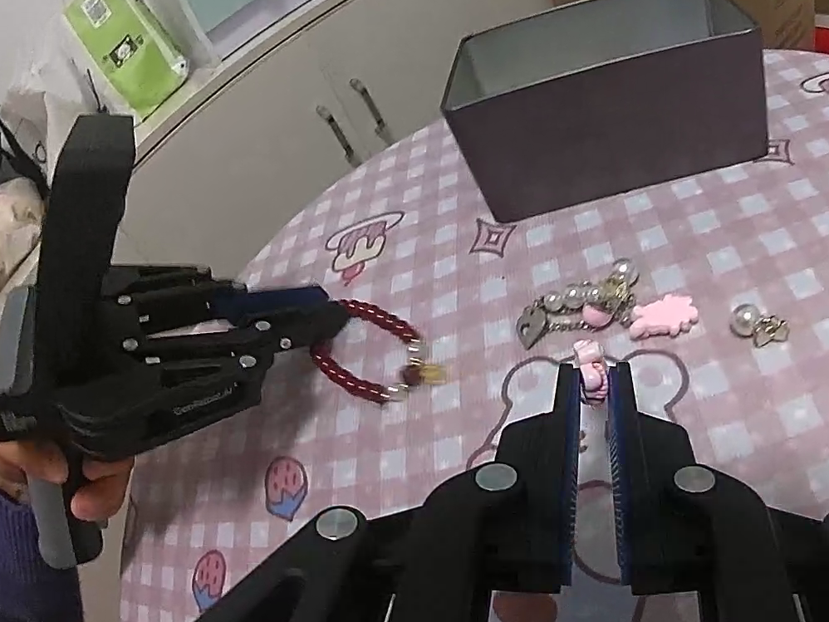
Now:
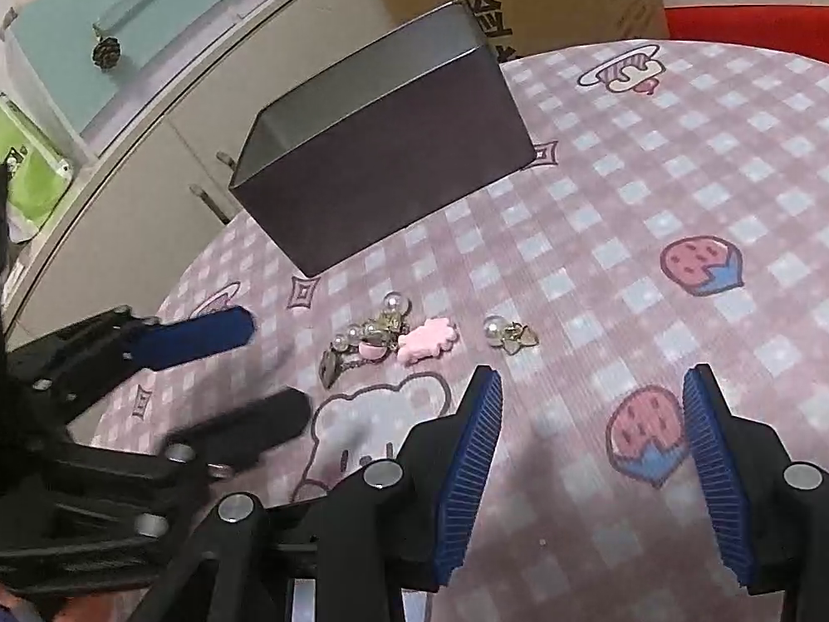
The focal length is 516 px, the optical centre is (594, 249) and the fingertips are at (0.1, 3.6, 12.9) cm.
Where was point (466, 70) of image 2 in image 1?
[727, 50]
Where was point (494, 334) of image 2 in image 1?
[748, 322]
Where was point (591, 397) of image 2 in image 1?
out of view
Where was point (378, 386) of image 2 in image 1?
[596, 356]
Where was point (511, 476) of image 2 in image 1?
[756, 468]
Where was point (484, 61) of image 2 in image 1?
[750, 46]
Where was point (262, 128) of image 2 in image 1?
[466, 58]
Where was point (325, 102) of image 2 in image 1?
[533, 51]
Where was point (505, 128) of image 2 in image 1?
[749, 117]
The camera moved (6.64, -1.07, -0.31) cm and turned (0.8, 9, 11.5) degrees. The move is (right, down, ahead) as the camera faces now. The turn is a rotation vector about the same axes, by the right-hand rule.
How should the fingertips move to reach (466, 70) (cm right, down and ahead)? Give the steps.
Same point in image 1: (727, 50)
Lens distortion: too large to triangulate
Depth by eye ≈ 21.1 cm
Right of the camera ≈ -5.6 cm
Down from the camera ≈ -7.9 cm
From the fingertips = (right, down, depth) - fingertips = (-5.6, -7.9, 21.1) - (0.1, 3.6, 12.9) = (-5.7, -11.5, 8.2) cm
Is that point where the fingertips would close? no
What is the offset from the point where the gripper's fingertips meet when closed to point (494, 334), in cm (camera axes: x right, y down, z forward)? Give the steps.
Same point in image 1: (748, 322)
Lens distortion: small
With the camera's turn undone = (748, 322) rotated by (-0.8, -9, -11.5) degrees = (675, 303)
Parallax in x = 675 - 494 = 181 px
Pixels from centre = 675 - 594 = 81 px
Depth = (focal length × move right - pixels from centre × move ahead) / parallax = (516 × 6.64 - 81 × (-0.31)) / 181 = (3426.24 - (-25.11)) / 181 = 3451.35 / 181 = 19.1 cm
Right of the camera = (x - centre x) × depth / focal length = (494 - 594) × 19.1 / 516 = -3.7 cm
Down from the camera = (y - centre y) × depth / focal length = (334 - 249) × 19.1 / 516 = 3.1 cm
From the fingertips = (right, down, depth) - fingertips = (-3.7, 3.1, 19.1) - (0.1, 3.6, 12.9) = (-3.8, -0.5, 6.2) cm
Is that point where the fingertips would close? no
